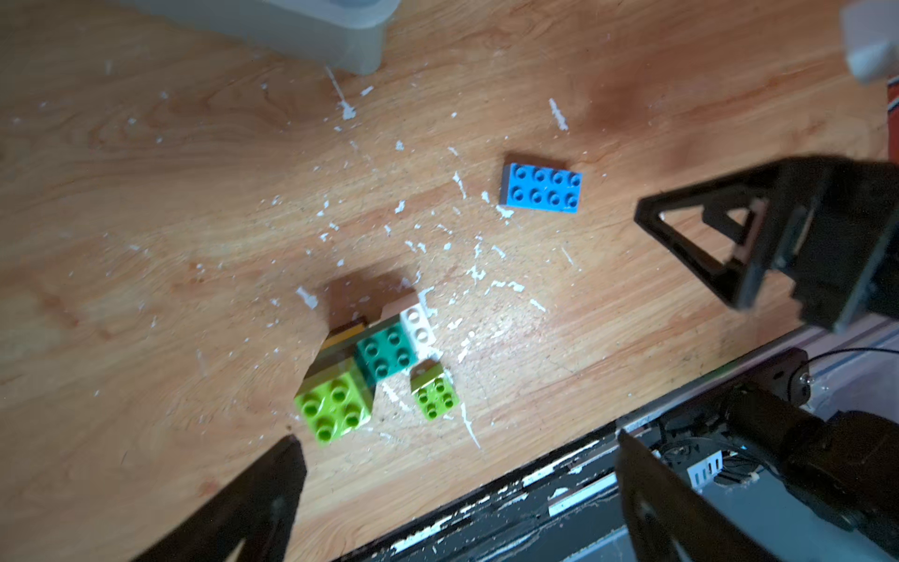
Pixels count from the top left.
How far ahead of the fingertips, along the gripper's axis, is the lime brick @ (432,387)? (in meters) Approximately 0.135 m.
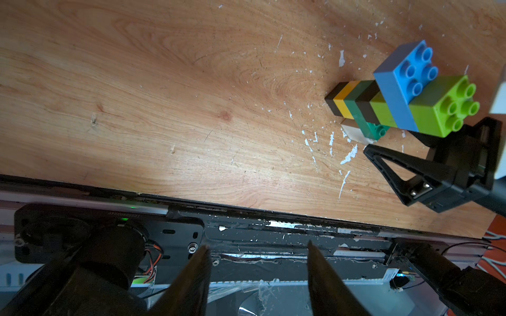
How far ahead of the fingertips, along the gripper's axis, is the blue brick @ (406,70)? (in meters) Approximately 0.087 m.
